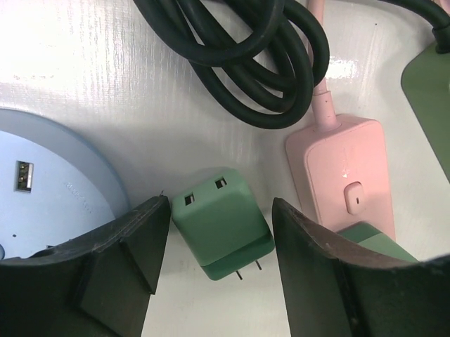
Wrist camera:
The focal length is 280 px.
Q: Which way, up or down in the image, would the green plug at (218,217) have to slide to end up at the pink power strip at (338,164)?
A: up
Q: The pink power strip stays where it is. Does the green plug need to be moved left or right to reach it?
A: right
